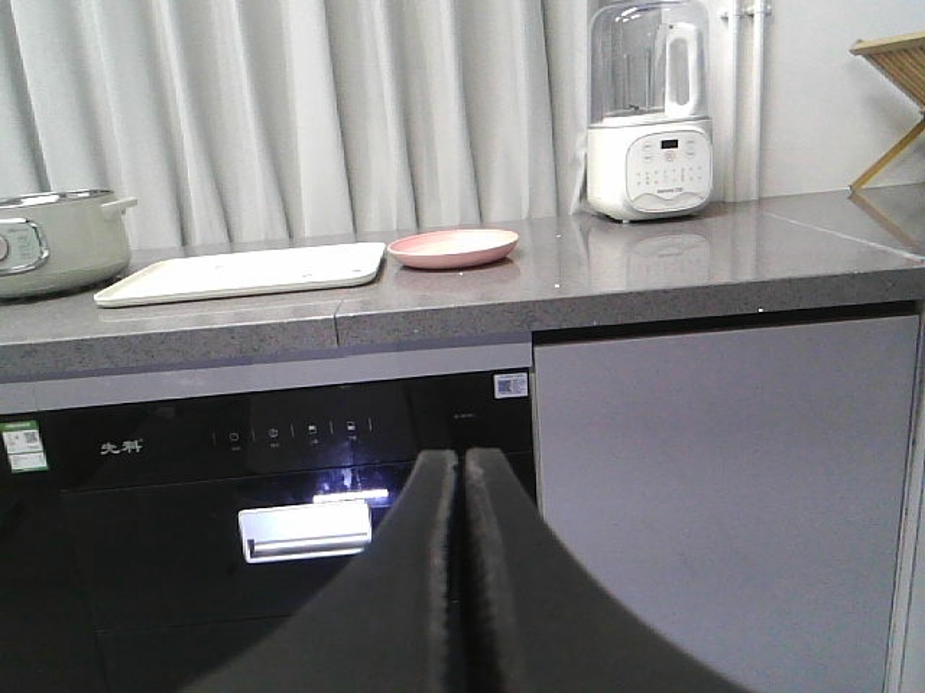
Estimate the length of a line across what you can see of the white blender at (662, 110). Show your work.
Physical size ≈ 22.2 cm
Opposite edges: (590, 110), (706, 110)
Size in pixels = 706 − 590 = 116 px
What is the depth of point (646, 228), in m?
1.213
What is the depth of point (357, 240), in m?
1.356
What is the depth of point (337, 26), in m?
1.356
